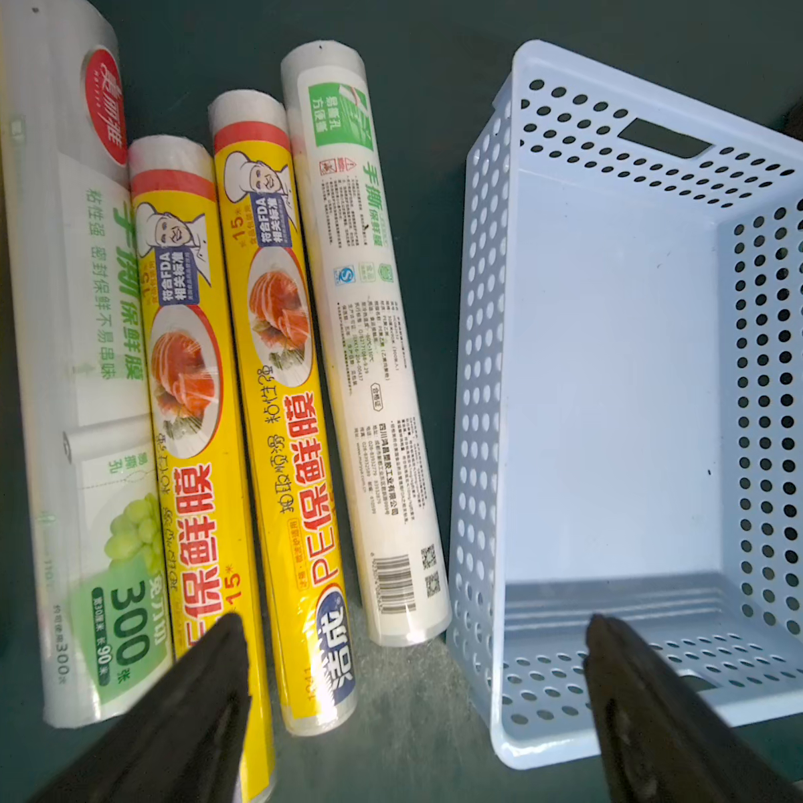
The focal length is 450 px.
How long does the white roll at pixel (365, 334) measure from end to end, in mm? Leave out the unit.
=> 296
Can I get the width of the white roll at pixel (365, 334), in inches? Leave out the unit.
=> 1.7
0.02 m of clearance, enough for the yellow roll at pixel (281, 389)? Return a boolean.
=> False
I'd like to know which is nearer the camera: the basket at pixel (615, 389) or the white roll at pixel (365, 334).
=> white roll
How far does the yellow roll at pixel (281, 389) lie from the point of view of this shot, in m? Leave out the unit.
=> 0.221
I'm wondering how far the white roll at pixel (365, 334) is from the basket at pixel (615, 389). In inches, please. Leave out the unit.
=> 7.7
